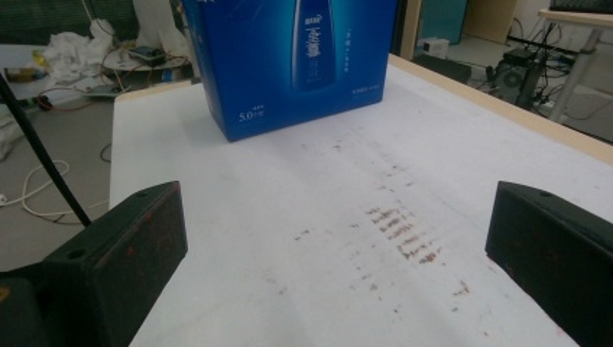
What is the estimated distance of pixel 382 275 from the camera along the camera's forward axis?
275 millimetres

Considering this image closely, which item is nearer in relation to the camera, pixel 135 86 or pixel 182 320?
pixel 182 320

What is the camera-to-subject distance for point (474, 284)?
260 millimetres

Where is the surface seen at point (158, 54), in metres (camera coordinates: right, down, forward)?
(-1.154, -0.927, 2.443)

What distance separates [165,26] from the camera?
238.2 centimetres

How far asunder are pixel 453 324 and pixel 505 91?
164.8 centimetres

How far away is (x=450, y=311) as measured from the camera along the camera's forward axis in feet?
0.802

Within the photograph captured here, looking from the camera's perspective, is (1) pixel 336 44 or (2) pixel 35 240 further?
(2) pixel 35 240

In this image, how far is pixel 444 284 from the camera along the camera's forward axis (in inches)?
10.34

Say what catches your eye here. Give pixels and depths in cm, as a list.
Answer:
- carton (304, 58): 44.6 cm

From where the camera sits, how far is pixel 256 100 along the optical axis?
1.474 feet

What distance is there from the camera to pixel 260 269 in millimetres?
292

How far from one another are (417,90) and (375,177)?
0.271 meters

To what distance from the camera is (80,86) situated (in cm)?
227.6

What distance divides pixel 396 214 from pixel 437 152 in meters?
0.133

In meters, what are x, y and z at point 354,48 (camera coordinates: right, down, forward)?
(0.073, -0.187, 0.471)

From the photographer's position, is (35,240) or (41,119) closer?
(35,240)

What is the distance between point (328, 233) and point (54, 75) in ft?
9.040
